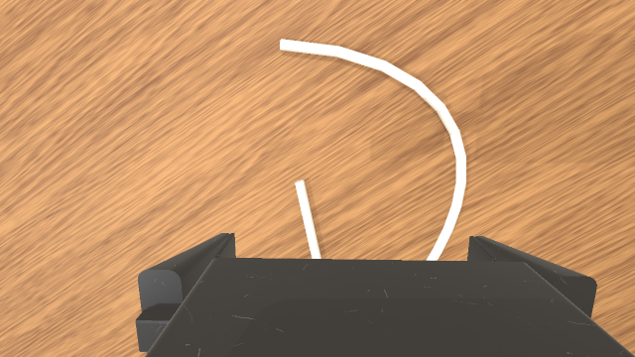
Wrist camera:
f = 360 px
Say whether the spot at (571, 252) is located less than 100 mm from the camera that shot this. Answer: Nope.
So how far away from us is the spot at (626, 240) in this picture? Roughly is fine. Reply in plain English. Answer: From the lens, the spot at (626, 240) is about 250 mm away.
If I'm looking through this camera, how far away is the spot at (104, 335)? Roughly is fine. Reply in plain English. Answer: From the viewpoint of this photo, the spot at (104, 335) is 277 mm away.
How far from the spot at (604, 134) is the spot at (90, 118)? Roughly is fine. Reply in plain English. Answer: The distance of the spot at (90, 118) from the spot at (604, 134) is about 339 mm.
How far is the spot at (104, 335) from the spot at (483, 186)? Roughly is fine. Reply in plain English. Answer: distance from the spot at (104, 335) to the spot at (483, 186) is roughly 303 mm
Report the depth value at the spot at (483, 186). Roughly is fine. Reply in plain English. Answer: The distance from the camera to the spot at (483, 186) is 243 mm.
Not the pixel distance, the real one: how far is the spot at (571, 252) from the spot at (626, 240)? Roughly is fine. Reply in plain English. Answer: Taking depth into account, the spot at (571, 252) and the spot at (626, 240) are 38 mm apart.
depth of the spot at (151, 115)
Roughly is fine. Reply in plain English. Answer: The camera is separated from the spot at (151, 115) by 238 mm.
